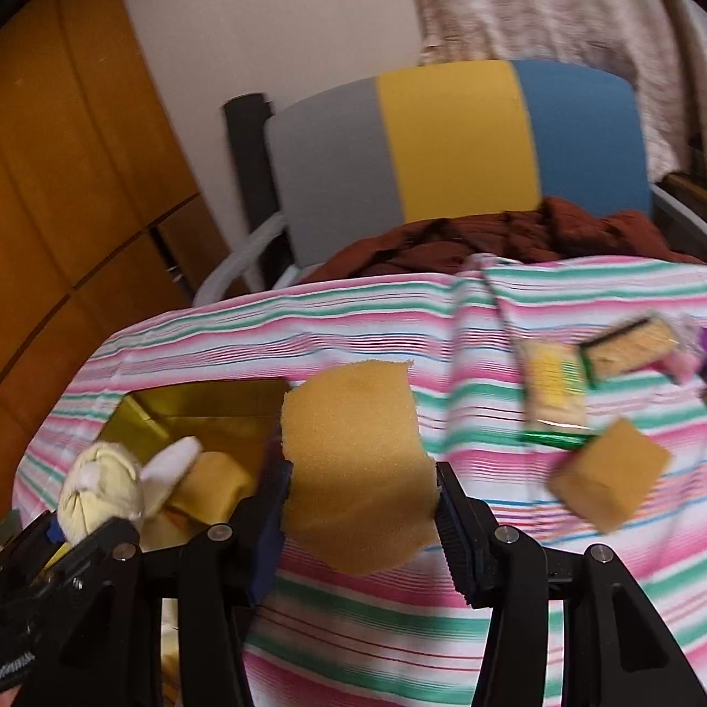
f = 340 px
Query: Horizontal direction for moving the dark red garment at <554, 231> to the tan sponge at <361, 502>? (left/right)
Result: Left.
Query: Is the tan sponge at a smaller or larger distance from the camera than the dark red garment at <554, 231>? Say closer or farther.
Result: Closer.
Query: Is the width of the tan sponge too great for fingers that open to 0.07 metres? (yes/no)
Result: No.
